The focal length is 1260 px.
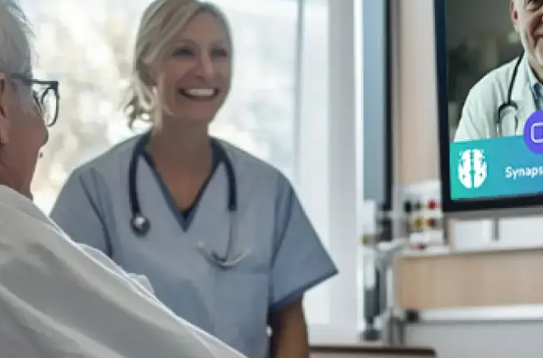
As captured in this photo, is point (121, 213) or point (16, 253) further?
point (121, 213)

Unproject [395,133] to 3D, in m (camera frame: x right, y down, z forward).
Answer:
(0.35, -0.13, 3.59)

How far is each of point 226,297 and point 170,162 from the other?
0.30m

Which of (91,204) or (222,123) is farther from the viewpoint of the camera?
(222,123)

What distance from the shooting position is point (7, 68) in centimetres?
137

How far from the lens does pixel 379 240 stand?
3515 millimetres

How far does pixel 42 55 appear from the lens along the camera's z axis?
3013mm

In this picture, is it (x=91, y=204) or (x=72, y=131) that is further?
(x=72, y=131)

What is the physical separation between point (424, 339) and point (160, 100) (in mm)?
1212

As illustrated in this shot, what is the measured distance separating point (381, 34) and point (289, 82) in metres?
0.33

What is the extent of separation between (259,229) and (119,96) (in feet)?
2.41

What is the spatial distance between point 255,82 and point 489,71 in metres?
0.76

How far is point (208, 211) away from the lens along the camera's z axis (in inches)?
99.3

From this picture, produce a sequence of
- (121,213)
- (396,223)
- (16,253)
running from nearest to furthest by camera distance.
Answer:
(16,253) < (121,213) < (396,223)

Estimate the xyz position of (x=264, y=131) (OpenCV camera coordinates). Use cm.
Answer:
(-2, -13, 345)

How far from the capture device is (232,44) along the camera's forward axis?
8.96ft

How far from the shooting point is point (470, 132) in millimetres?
2917

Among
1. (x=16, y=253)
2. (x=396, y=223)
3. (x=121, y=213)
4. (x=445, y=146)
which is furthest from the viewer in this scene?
(x=396, y=223)

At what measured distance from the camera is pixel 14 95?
4.54 ft

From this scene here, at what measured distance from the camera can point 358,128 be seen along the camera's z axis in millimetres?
3646

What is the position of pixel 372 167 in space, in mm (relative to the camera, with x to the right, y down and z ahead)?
(289, -32, 3602)

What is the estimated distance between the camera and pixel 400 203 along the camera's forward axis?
3.52 m

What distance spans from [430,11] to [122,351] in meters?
2.54
